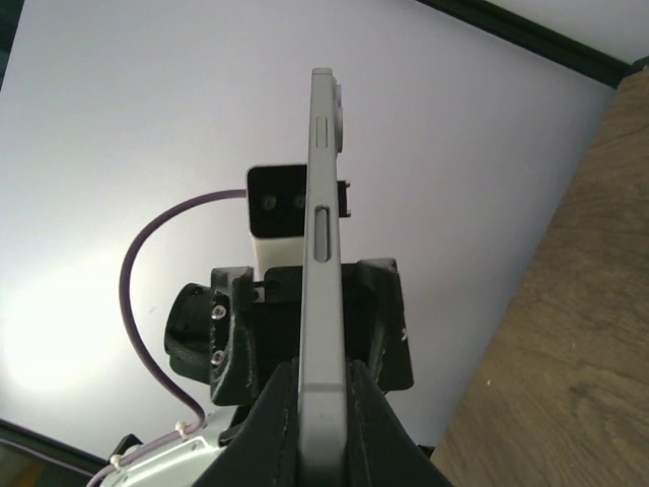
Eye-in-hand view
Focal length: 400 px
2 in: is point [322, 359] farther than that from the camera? Yep
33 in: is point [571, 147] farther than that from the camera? Nope
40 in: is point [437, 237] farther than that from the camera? Nope
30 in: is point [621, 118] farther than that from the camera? Nope
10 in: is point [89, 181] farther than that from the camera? Yep
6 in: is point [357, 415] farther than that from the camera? Nope
